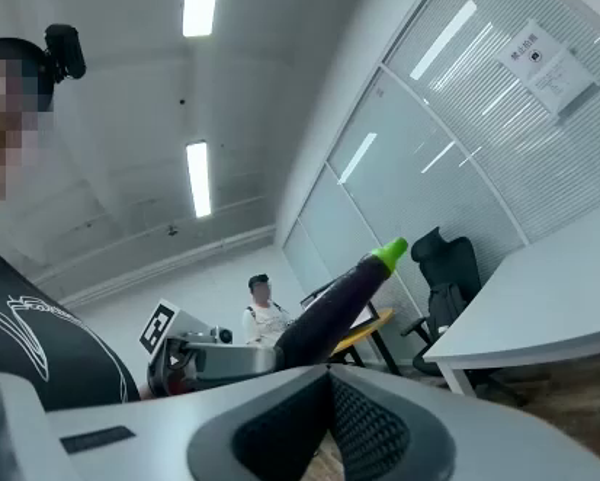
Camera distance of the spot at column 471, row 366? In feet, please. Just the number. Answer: 1.5
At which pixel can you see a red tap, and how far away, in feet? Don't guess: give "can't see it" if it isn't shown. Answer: can't see it
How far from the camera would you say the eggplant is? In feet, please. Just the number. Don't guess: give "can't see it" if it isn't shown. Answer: 0.5
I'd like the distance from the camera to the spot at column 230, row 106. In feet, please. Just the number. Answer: 9.1
